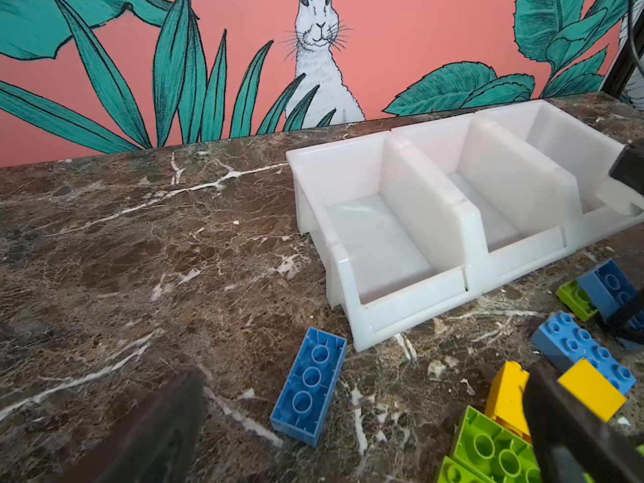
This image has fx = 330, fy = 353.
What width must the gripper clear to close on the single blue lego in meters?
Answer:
0.035 meters
